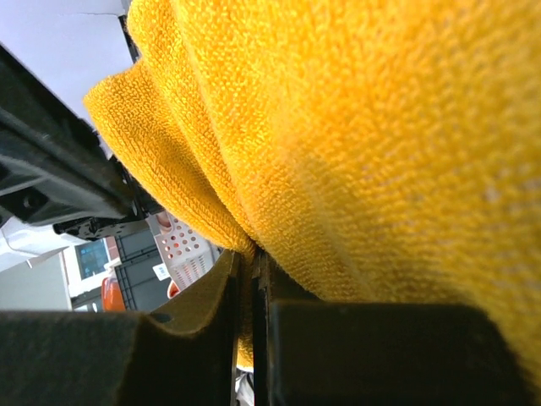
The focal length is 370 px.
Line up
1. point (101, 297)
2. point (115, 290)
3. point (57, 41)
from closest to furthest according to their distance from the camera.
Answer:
point (57, 41)
point (115, 290)
point (101, 297)

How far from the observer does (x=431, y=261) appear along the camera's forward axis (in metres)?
0.065

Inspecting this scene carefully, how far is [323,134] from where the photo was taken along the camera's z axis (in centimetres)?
7.6

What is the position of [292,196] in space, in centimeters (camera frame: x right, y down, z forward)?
(0.6, -0.2, 9.6)

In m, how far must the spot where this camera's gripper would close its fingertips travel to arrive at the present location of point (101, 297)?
2.977

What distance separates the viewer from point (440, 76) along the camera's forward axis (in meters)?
0.051

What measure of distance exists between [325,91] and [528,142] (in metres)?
0.037

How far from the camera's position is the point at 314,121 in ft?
0.250

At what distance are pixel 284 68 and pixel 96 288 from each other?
3.130 meters

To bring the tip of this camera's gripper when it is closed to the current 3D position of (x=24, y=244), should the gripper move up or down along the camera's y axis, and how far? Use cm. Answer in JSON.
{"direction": "down", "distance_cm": 2.7}

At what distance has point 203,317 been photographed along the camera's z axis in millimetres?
71

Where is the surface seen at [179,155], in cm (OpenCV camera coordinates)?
(-3.1, -1.7, 12.7)

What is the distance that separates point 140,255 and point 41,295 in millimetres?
963

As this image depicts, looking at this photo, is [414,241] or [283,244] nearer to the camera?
[414,241]

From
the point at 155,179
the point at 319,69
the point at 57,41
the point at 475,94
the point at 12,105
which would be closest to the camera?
the point at 475,94

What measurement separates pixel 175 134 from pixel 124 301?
2.650 m

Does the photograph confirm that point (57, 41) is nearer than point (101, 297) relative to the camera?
Yes

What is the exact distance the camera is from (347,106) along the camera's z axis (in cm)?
6.8

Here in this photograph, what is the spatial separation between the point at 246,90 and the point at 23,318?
7.3 centimetres

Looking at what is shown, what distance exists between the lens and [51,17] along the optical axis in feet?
1.690

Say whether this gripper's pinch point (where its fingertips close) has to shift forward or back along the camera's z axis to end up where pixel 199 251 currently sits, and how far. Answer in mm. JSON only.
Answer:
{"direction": "forward", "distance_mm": 494}

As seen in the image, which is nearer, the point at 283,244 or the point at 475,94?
the point at 475,94

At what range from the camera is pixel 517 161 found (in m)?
0.047

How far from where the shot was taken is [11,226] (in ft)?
1.271

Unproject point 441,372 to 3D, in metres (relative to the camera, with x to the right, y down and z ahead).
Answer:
(0.014, 0.014, 0.030)

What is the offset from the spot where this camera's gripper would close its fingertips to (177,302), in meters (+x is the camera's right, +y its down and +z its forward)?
(-0.013, 0.004, -0.065)

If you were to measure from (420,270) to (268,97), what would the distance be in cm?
5.1
